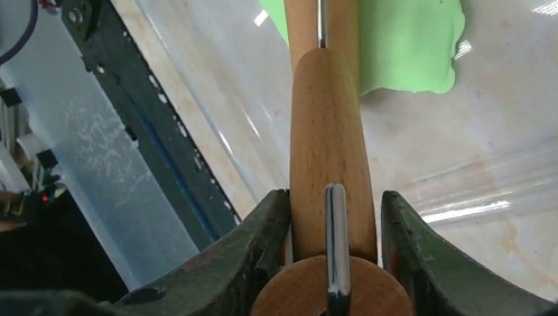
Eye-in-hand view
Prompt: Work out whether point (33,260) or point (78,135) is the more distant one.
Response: The more distant is point (33,260).

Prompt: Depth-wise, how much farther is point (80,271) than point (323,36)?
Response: Point (80,271) is 35.0 in farther back.

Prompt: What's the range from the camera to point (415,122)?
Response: It's 8.6 in away.

